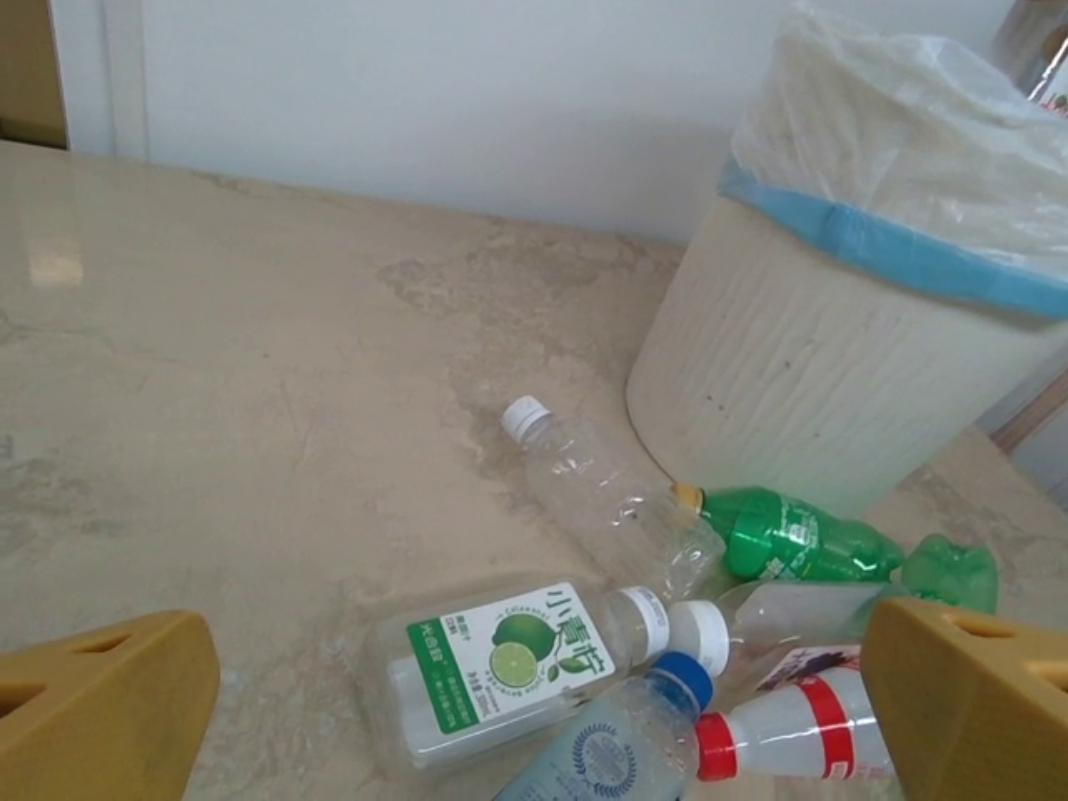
In the photo, is the Calamansi bottle at column 469, row 675 right or left of the crushed green bottle at column 776, row 534? Answer: left
To get to the crushed green bottle at column 776, row 534, does the blue-capped bottle at column 628, row 746 need to travel up or down in the frame? Answer: up
In the robot's view, is the Calamansi bottle at column 469, row 675 wider than 9cm? Write 1 for yes and 0 for no. Answer: 0
In the picture, does the path from the Calamansi bottle at column 469, row 675 to the crushed green bottle at column 776, row 534 go down or up? Answer: up
